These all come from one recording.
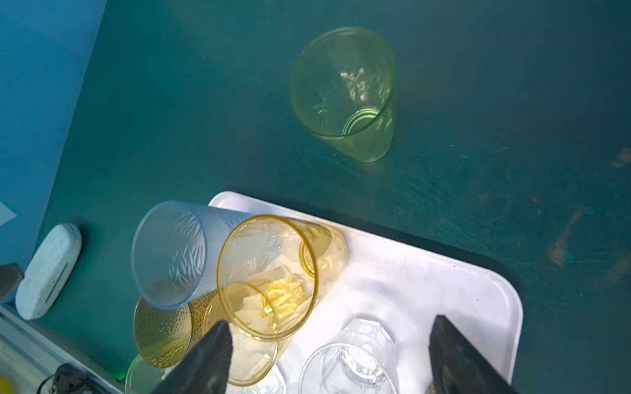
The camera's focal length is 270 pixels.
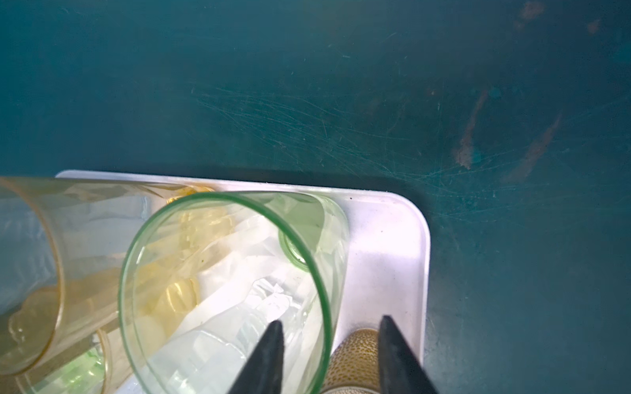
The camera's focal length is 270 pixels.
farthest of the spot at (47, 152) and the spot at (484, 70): spot at (47, 152)
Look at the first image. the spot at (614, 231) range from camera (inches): 9.3
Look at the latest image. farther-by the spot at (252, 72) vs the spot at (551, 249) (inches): 1.9
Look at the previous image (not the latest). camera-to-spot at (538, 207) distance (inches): 10.2
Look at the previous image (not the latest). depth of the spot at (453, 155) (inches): 11.4
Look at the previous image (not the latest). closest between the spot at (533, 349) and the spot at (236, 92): spot at (533, 349)
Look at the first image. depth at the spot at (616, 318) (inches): 9.2
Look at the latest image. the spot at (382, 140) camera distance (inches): 8.5
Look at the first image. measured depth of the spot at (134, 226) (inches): 17.6
